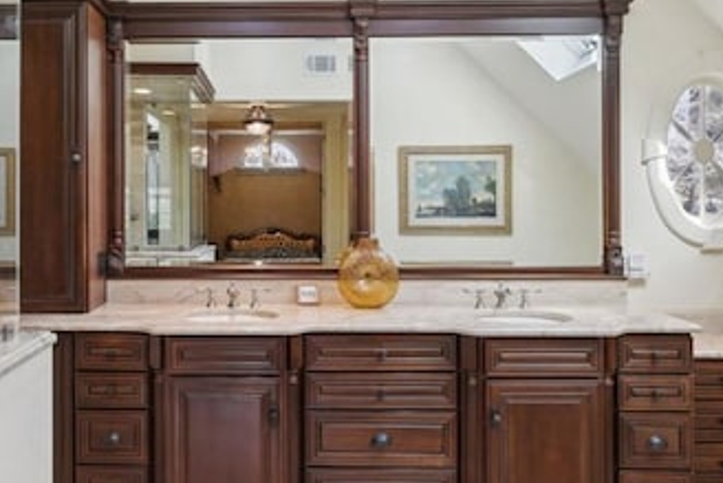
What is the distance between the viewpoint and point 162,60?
3.18 meters

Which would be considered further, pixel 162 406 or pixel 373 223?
pixel 373 223

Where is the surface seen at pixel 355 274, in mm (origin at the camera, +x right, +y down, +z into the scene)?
(-41, 147, 3136)

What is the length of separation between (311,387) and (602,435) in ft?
3.76

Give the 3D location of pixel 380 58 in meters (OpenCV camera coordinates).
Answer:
(0.08, -0.89, 3.30)

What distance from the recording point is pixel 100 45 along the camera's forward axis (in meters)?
2.99

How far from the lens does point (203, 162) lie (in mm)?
3245

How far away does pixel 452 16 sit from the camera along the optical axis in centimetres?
332

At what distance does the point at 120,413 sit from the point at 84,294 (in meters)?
0.53

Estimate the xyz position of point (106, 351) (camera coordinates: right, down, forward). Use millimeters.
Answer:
(-1033, 446, 2646)

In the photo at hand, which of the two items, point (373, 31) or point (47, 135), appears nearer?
point (47, 135)

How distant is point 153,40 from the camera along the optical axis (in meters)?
3.16

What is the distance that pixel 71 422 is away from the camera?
264cm

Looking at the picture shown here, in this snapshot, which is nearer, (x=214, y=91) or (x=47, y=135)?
(x=47, y=135)

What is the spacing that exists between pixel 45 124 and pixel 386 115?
62.7 inches

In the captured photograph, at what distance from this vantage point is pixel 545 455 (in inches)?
111

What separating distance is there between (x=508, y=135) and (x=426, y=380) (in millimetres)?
1301

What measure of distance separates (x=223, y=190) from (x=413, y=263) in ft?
3.24

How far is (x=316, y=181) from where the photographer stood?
3.31 m

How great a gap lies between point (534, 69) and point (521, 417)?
1.65m

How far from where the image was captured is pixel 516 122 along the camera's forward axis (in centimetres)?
340
